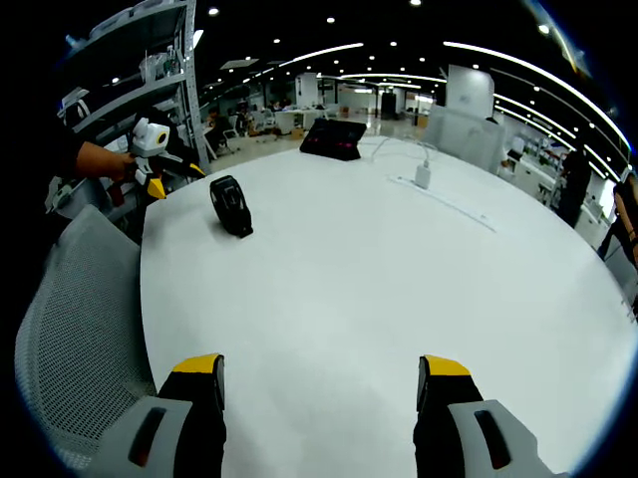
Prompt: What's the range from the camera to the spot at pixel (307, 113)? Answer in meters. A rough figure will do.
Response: ~3.88 m.

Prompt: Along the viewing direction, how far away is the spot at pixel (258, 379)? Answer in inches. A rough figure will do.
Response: ~6 in.

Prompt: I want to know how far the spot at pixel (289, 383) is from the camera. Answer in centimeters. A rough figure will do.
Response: ~16 cm.

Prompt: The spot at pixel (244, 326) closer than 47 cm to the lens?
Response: Yep.

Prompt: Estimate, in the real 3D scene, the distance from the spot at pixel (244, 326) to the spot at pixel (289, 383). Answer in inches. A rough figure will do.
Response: ~3 in.

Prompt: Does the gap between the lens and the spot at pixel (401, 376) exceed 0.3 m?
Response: Nope.

